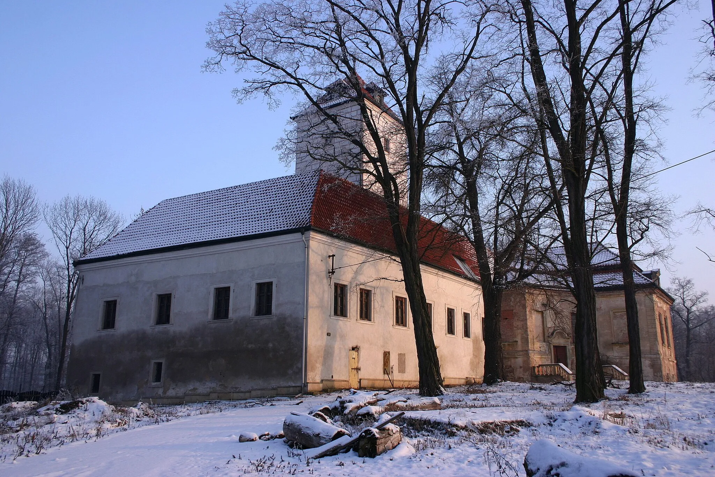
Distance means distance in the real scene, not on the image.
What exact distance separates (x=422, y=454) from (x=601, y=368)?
11434 millimetres

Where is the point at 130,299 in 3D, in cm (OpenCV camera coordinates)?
(-1054, 283, 2591)

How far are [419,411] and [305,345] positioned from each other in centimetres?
924

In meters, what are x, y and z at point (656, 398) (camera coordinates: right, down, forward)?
(8.18, 4.37, 15.32)

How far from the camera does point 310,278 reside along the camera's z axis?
850 inches

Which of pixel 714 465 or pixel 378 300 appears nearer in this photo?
pixel 714 465

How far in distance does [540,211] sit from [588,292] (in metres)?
6.27

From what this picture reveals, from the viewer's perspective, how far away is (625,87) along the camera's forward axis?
17.3 m

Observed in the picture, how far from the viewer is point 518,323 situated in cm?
3578

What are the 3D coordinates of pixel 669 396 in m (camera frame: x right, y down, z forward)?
(8.65, 4.39, 15.52)

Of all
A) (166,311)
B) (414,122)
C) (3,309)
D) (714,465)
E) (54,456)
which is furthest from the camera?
(3,309)

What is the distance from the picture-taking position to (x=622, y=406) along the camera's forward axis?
13.2 meters

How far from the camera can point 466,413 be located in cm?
1120

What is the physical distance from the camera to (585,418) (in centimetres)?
1013

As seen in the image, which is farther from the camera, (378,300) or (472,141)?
(378,300)

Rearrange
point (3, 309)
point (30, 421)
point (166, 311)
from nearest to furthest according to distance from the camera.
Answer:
point (30, 421), point (166, 311), point (3, 309)

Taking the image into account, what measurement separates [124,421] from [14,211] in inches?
1273

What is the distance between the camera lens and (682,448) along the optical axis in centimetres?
848

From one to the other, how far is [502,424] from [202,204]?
21453 mm

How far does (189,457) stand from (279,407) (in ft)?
25.3

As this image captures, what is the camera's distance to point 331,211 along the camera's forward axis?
78.9 feet

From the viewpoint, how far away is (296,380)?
2047 centimetres

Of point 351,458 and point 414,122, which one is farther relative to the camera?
point 414,122
